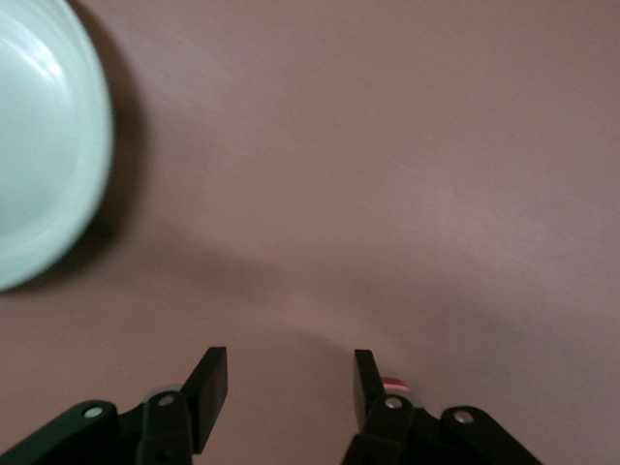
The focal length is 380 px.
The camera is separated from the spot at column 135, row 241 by 0.237 m.
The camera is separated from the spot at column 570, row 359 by 0.259 m.
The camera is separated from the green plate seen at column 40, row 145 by 0.224 m.
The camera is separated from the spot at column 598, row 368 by 0.261 m.
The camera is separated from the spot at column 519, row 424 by 0.266 m.
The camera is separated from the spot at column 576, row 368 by 0.261 m.
